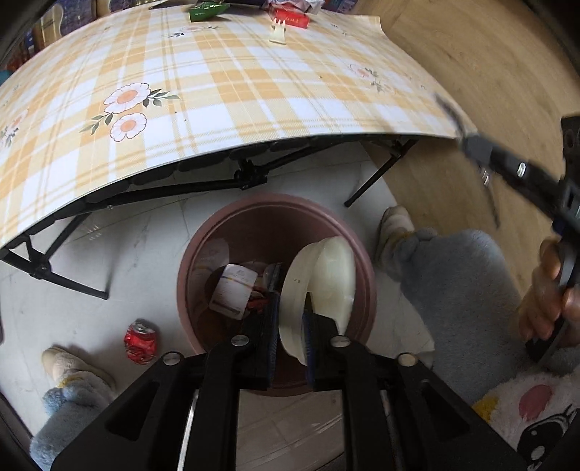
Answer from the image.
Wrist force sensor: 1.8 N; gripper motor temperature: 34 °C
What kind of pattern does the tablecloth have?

It has a pale yellow and white checked pattern with pink flowers and green leaves.

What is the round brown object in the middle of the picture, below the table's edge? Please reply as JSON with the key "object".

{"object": "trash bin"}

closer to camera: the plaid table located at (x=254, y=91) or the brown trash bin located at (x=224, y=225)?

plaid table

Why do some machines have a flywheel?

A flywheel stores rotational energy and helps keep the machine's speed steady.

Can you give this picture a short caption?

Gripper above a round bin

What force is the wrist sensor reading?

1.8 N

